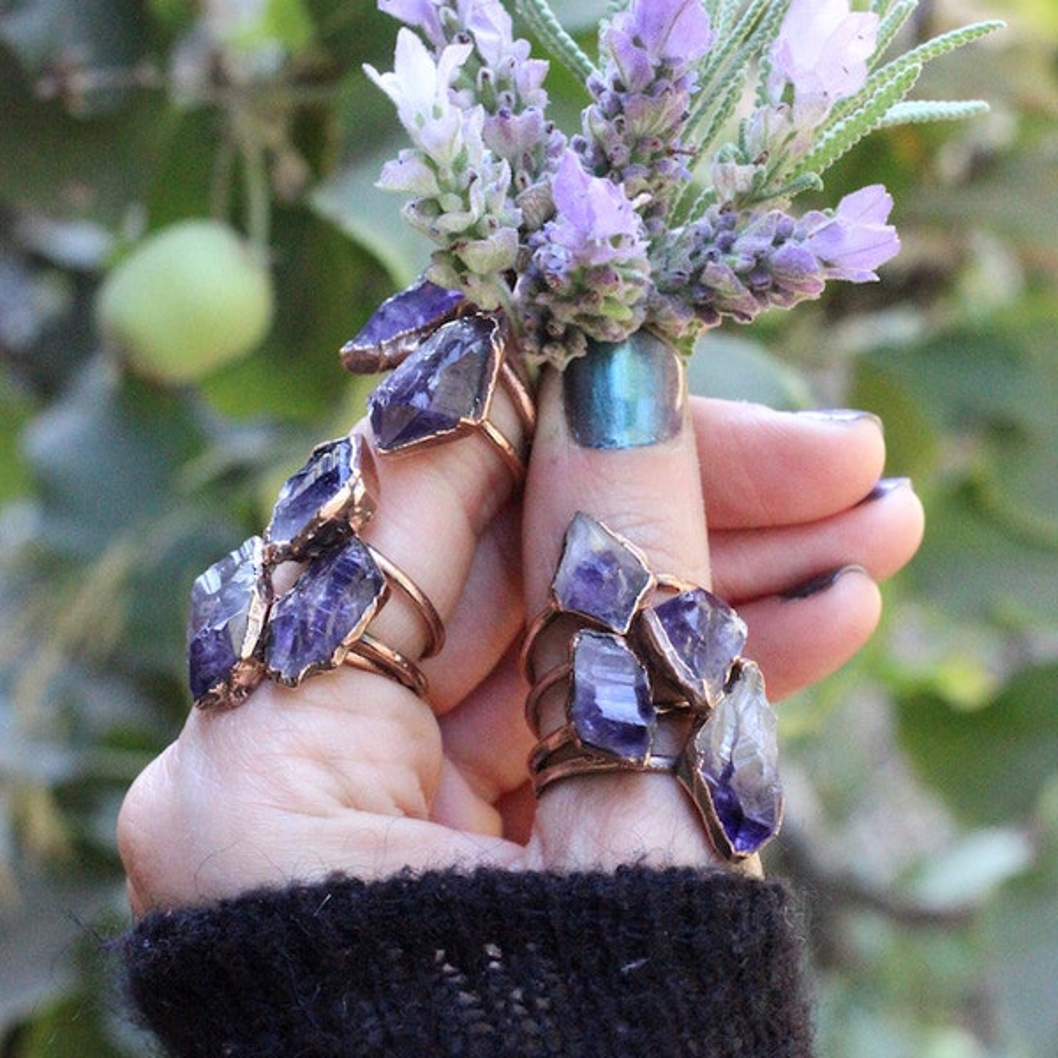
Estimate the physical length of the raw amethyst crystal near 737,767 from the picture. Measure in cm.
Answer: 2.2
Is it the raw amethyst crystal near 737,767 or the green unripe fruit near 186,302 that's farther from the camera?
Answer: green unripe fruit
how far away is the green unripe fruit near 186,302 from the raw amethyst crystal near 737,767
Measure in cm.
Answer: 16.4
